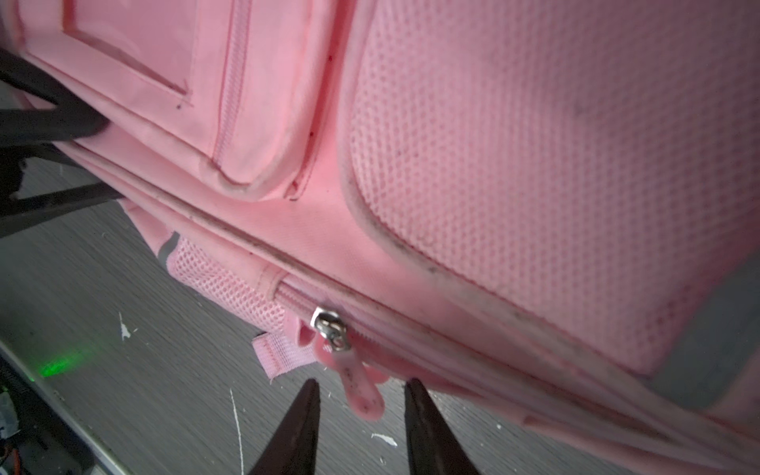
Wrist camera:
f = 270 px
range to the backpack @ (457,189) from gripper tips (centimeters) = 7.1
